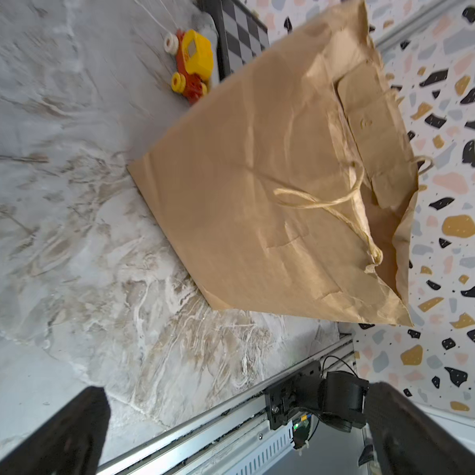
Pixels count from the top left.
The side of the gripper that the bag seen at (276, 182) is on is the right.
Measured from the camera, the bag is 0.232 meters away.
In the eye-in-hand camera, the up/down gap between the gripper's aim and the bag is 0.030 meters up.
